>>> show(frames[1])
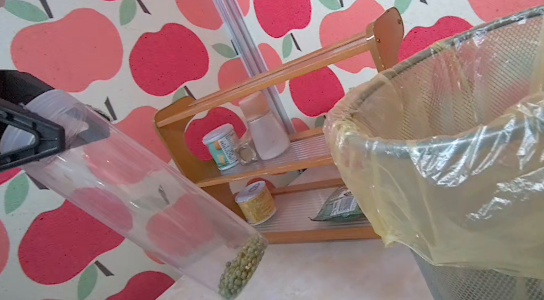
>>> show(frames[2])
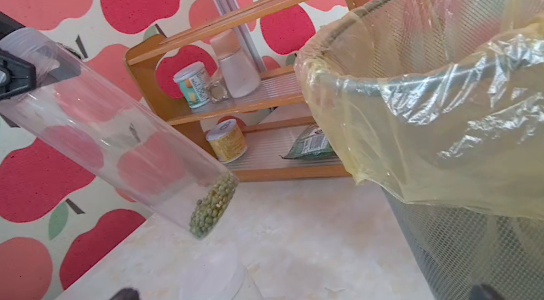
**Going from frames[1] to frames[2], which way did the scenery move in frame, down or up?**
Up.

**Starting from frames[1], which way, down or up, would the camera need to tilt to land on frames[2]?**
Down.

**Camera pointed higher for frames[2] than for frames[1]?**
No.

